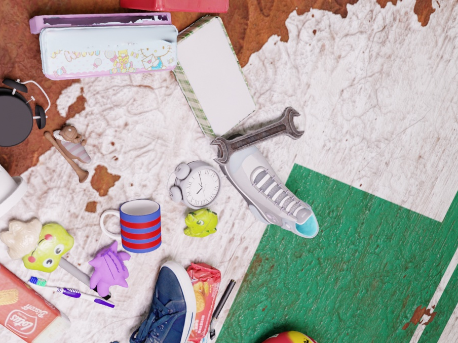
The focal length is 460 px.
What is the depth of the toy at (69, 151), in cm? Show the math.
Edge pixels: (46, 131), (84, 181)
Real size parallel to the image plane ≈ 10.5 cm
Size in the image = √((84 − 46)² + (181 − 131)²) = 63 px
Depth = focal length × real size / size in the image = 460 × 10.5 / 63 = 76.7 cm
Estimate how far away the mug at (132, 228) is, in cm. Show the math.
Edge pixels: (100, 225), (161, 225)
Real size parallel to the image plane ≈ 11.3 cm
Size in the image = 161 − 100 = 61 px
Depth = focal length × real size / size in the image = 460 × 11.3 / 61 = 85.2 cm
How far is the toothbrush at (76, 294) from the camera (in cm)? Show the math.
Edge pixels: (29, 279), (114, 306)
Real size parallel to the image plane ≈ 16.9 cm
Size in the image = √((114 − 29)² + (306 − 279)²) = 89 px
Depth = focal length × real size / size in the image = 460 × 16.9 / 89 = 87.3 cm
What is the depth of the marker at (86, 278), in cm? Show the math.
Edge pixels: (59, 260), (110, 297)
Real size parallel to the image plane ≈ 11.8 cm
Size in the image = √((110 − 59)² + (297 − 260)²) = 63 px
Depth = focal length × real size / size in the image = 460 × 11.8 / 63 = 86.2 cm
